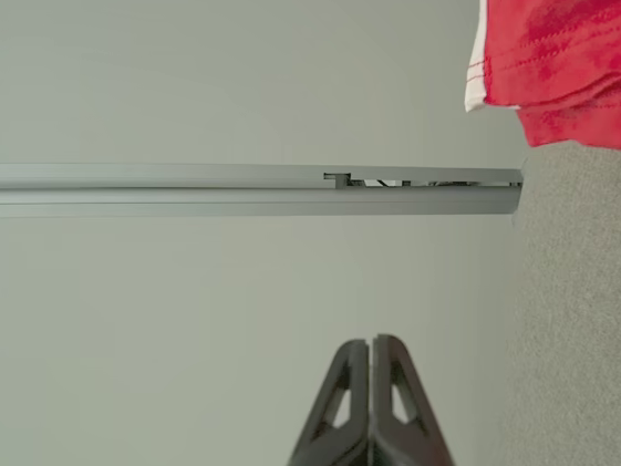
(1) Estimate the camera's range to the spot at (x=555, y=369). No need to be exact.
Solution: around 0.31 metres
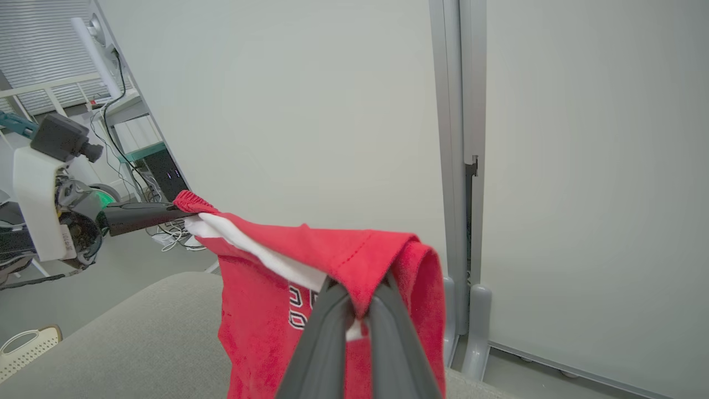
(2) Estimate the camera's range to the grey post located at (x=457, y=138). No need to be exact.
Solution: around 0.44 metres
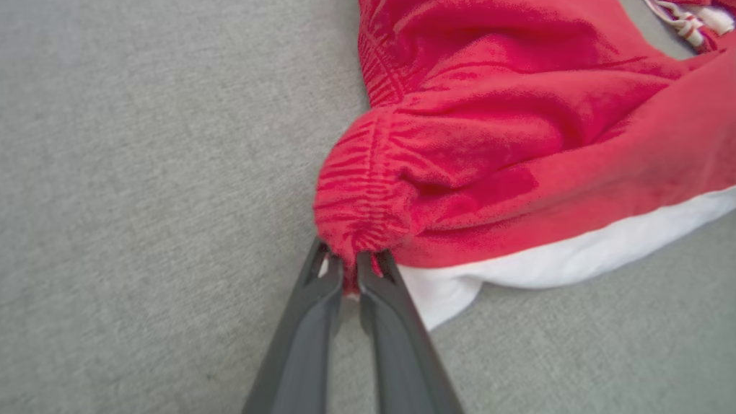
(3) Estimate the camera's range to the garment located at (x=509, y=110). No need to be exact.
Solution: around 0.12 metres
